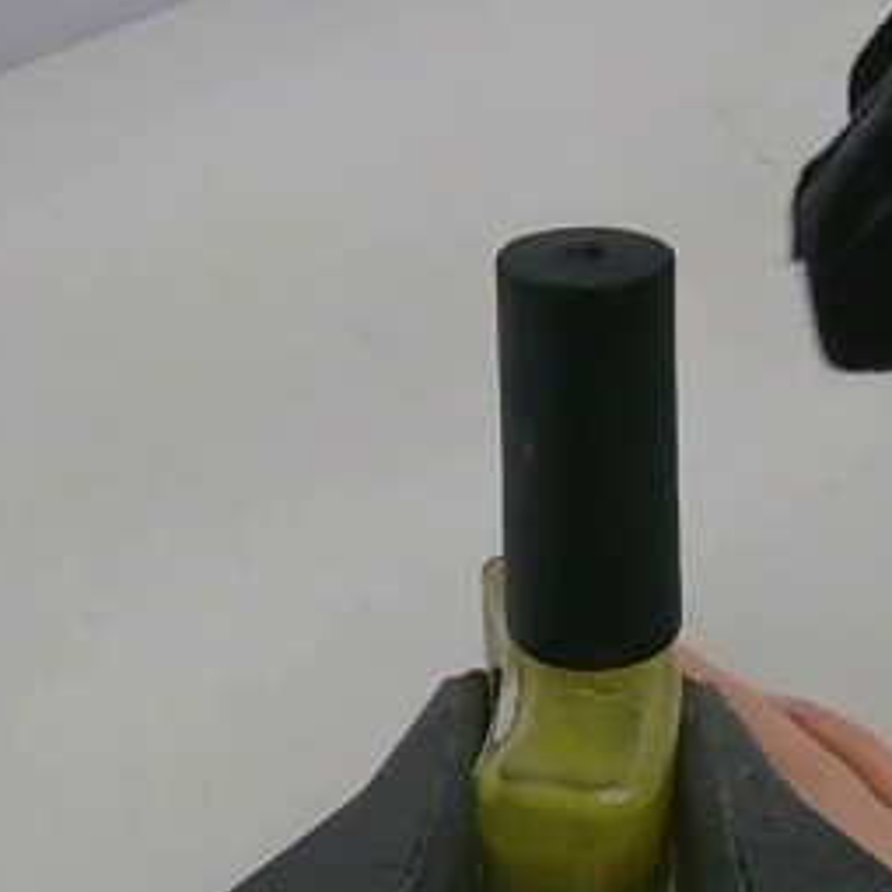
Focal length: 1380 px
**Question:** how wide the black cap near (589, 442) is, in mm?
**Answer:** Looks like 14 mm.

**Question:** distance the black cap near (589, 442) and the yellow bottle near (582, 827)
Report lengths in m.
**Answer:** That's roughly 0.032 m.

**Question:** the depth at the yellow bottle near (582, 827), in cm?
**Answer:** It's roughly 11.4 cm from the lens.

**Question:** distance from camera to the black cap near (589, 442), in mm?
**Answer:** Somewhere near 108 mm.

